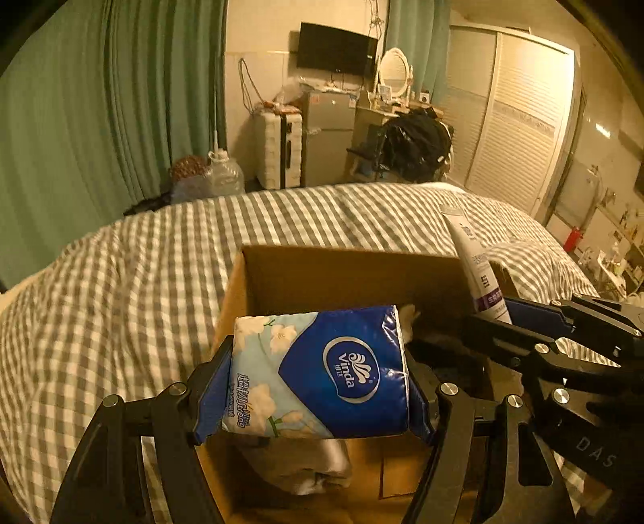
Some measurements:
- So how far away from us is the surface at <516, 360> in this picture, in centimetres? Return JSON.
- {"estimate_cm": 7.2}
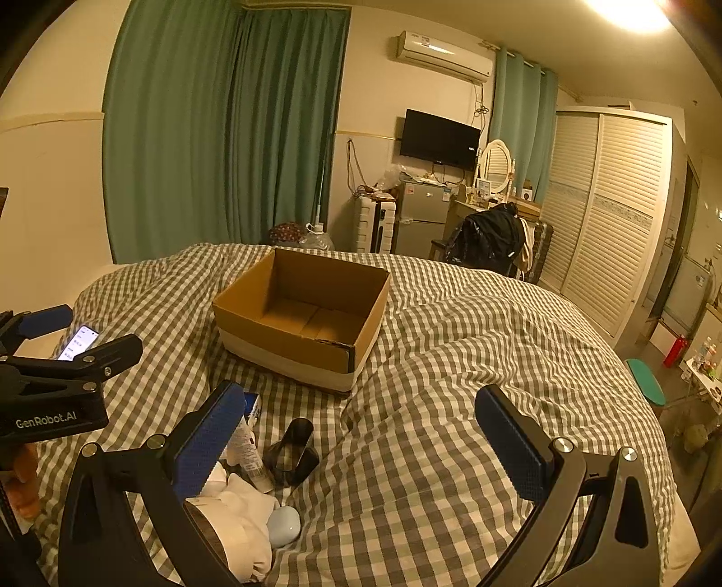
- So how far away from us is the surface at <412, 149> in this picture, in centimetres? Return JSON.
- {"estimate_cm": 208.6}
